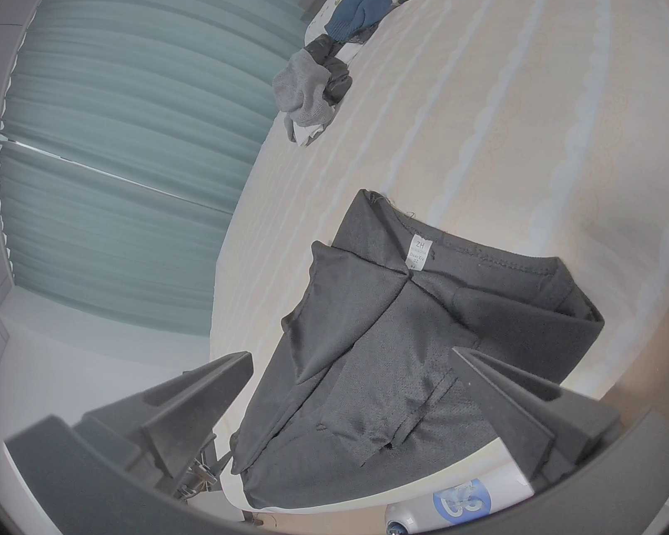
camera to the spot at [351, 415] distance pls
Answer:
Around 161 millimetres.
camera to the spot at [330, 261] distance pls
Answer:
Around 239 millimetres.
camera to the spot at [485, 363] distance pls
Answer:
Around 69 millimetres.
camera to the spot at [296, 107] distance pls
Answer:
Around 372 millimetres.
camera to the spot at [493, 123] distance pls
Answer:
Around 119 millimetres.
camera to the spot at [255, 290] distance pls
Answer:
Around 503 millimetres.
